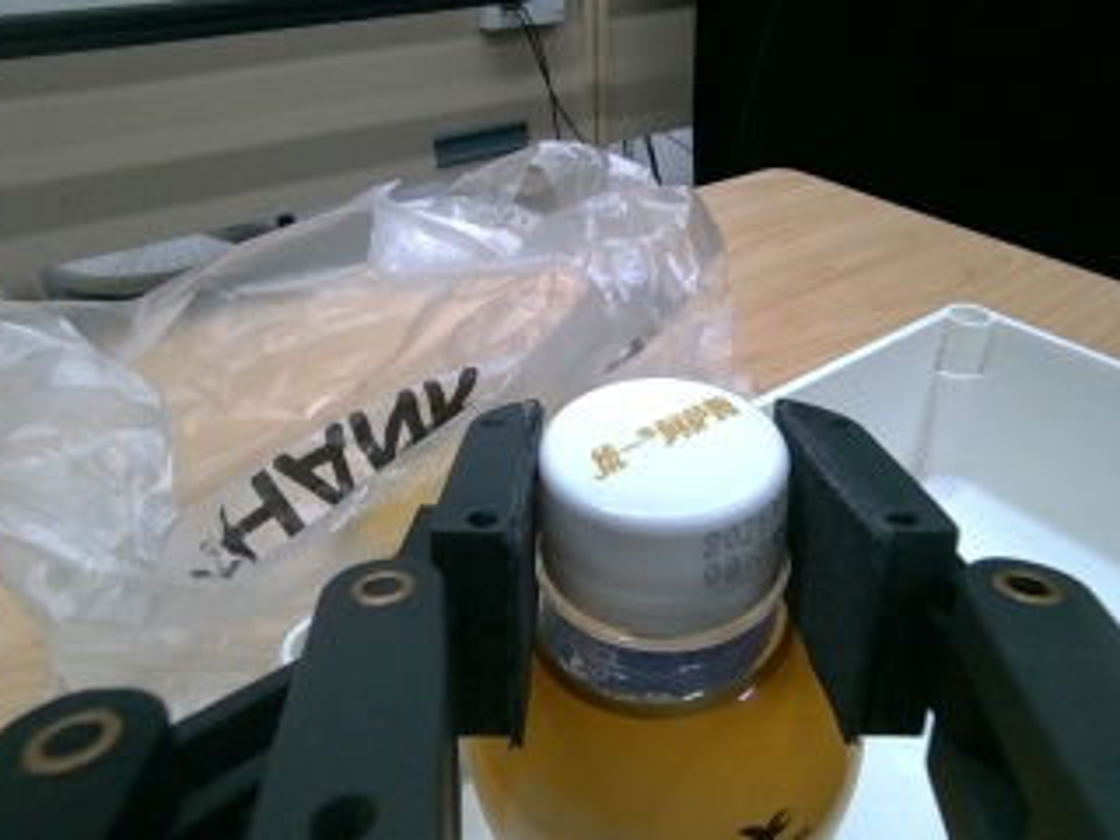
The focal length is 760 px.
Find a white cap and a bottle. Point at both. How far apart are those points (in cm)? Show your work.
White cap: pixel (698, 463), depth ≈ 7.9 cm
Bottle: pixel (687, 747), depth ≈ 8.0 cm
Gap across the image ≈ 3.0 cm
Depth gap = 8.0 − 7.9 = 0.1 cm
Distance = √(gap across the image² + depth gap²) = √(3.0² + 0.1²) = 3.0 cm
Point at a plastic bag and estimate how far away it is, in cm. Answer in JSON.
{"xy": [348, 323], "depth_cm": 35.1}
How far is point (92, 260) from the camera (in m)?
1.30
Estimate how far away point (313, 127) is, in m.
1.36
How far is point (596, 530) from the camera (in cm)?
7.5
